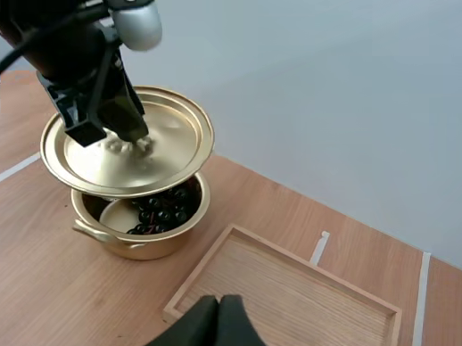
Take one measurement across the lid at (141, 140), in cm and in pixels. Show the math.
Physical span ≈ 17.0 cm
Edge pixels: (51, 172), (207, 118)
Span in the image = sqrt((207 - 51)^2 + (172 - 118)^2) = 165 px
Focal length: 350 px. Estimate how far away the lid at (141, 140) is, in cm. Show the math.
Depth = focal length * physical span / span in the image = 350 * 17.0 / 165 = 36.1 cm
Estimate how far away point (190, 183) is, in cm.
47.1
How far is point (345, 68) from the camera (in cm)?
43.4
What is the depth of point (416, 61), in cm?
39.6
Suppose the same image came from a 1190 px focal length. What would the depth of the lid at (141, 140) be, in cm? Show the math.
Depth = focal length * physical span / span in the image = 1190 * 17.0 / 165 = 122.6 cm
